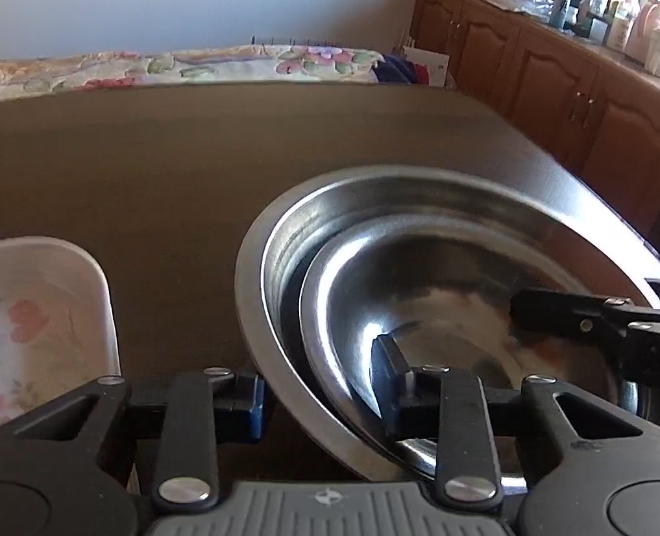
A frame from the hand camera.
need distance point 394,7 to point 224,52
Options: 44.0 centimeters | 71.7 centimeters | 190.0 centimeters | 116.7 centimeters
116.7 centimeters

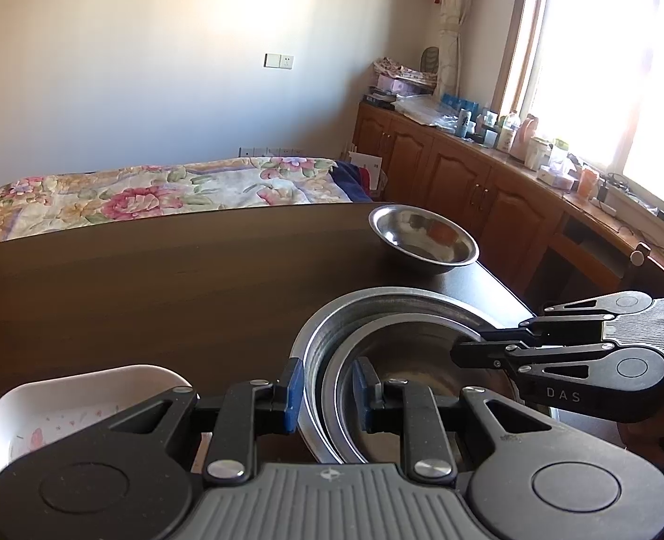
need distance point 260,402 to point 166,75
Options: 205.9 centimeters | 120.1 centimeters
205.9 centimeters

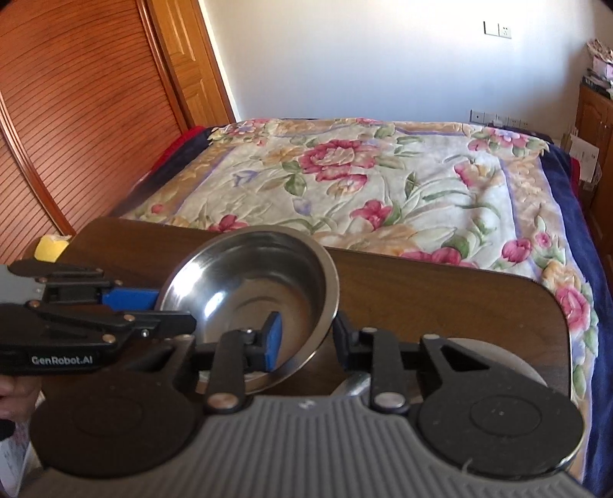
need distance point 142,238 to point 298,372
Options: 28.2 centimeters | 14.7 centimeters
28.2 centimeters

